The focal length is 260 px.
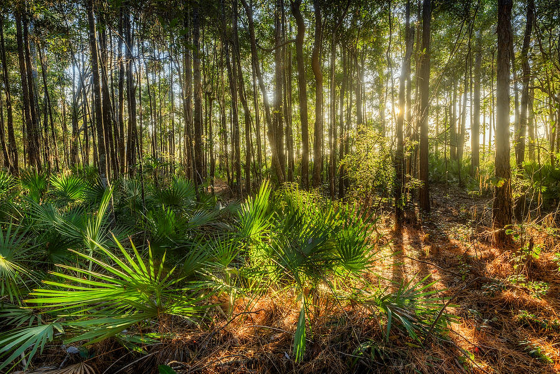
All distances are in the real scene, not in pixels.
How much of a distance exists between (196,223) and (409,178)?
5.44 m

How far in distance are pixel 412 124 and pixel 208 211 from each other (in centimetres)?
521

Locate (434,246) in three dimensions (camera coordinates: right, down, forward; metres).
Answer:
(3.14, 1.20, 5.25)

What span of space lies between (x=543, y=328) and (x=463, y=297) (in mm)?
796

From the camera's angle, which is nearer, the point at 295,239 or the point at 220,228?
the point at 295,239

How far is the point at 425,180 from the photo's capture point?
7102 mm

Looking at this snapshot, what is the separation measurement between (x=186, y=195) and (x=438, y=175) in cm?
1288

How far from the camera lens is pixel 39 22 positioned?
721 cm

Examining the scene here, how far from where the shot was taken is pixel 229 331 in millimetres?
2180

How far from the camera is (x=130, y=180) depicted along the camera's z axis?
15.9ft

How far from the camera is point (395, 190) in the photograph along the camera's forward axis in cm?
639

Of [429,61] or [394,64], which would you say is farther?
[394,64]

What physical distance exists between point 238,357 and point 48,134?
1534 centimetres

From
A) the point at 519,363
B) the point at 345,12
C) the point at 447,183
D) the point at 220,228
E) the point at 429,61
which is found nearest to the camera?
the point at 519,363

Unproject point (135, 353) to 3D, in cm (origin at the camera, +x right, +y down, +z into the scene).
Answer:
(-113, 131, 202)

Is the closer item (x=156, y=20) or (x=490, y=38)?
(x=156, y=20)

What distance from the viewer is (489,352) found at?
2.23 m

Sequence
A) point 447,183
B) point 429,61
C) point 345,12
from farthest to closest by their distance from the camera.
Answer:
point 447,183
point 429,61
point 345,12

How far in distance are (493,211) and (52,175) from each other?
8250mm

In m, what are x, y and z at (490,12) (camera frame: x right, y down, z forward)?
(9.13, -7.58, 11.20)

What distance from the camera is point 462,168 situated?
1280cm

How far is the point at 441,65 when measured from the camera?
12578 mm

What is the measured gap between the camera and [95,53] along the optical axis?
402 cm
